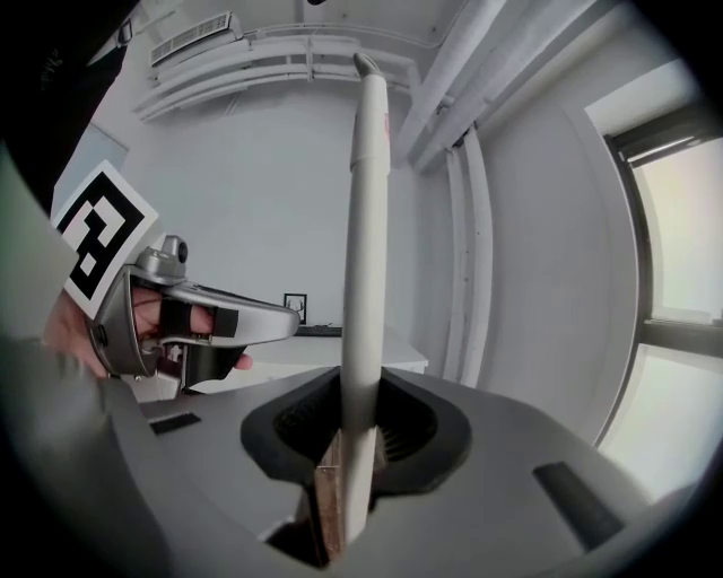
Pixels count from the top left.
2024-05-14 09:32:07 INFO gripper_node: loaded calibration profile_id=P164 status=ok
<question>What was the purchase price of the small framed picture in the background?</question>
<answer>The price cannot be determined from the photo.</answer>
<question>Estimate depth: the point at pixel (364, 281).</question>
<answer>around 3.3 in</answer>
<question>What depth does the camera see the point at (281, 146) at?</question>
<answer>around 40.6 in</answer>
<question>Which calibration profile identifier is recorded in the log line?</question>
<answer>P164</answer>
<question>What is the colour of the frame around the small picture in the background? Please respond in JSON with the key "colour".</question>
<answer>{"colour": "black"}</answer>
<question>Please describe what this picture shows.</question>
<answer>A wide-angle view from a gripper shows its jaws around a long, pale, pen-like object, with a hand holding another gray device bearing a black-and-white marker at the left, in a white room with pipes and a window.</answer>
